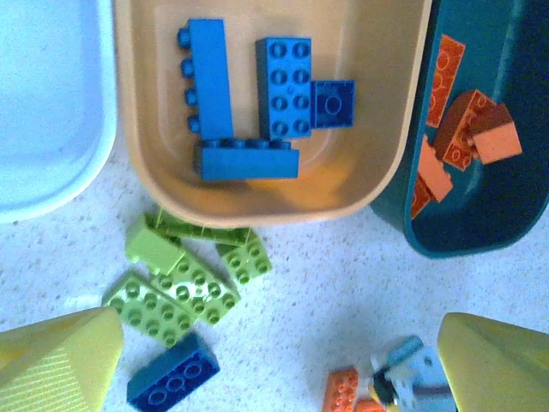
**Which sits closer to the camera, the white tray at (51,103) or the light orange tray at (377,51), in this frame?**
the white tray

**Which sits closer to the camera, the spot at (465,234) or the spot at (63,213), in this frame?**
the spot at (63,213)

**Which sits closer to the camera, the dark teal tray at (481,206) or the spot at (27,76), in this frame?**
the spot at (27,76)

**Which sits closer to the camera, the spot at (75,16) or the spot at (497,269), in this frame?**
the spot at (75,16)

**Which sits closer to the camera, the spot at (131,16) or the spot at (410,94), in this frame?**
the spot at (131,16)

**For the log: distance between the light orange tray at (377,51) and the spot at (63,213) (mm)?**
about 229 mm

